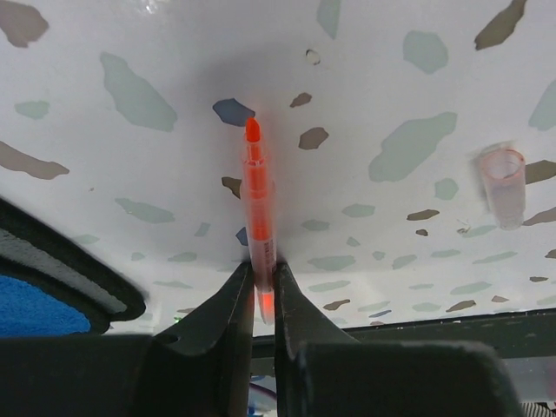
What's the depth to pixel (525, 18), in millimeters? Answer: 62 millimeters
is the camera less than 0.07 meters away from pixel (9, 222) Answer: Nope
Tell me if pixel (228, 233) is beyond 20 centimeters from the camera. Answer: Nope
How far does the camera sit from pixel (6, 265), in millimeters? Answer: 133 millimeters
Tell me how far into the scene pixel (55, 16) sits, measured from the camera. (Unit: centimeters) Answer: 6.1 centimeters
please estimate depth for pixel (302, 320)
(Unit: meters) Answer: 0.083 meters
